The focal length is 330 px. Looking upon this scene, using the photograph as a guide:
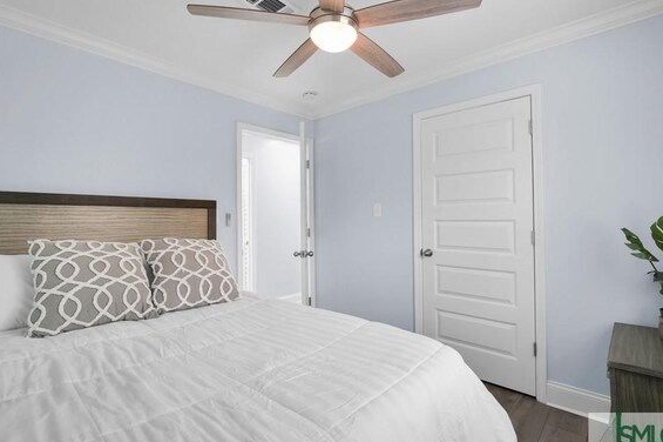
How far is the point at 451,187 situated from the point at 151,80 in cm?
242

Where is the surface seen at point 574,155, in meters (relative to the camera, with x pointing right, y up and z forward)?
(1.54, 0.41, 2.09)

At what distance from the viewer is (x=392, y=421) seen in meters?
0.94

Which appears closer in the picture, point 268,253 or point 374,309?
point 374,309

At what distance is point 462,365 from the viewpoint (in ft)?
4.38

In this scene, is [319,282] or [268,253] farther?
[268,253]

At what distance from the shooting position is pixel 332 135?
11.4ft

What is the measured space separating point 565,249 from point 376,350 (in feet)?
5.26

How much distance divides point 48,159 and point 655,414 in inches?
132

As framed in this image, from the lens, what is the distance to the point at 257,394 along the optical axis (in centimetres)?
100

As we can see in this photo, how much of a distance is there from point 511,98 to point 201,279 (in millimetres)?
2379

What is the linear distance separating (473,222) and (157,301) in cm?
216

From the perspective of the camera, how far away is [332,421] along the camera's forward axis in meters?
0.87

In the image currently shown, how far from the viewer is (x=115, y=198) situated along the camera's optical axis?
2.25m

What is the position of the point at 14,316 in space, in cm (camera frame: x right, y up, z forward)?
(-144, -43, 154)

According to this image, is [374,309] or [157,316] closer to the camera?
[157,316]

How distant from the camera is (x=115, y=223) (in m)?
2.25

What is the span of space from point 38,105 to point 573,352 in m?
3.63

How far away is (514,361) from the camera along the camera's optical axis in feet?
7.73

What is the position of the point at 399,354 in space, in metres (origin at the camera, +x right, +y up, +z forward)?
(0.26, -0.50, 1.26)

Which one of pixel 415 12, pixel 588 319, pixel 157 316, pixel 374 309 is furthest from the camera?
pixel 374 309

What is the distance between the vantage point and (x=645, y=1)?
5.94 ft

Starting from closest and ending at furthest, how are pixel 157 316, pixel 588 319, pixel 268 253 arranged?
pixel 157 316 → pixel 588 319 → pixel 268 253
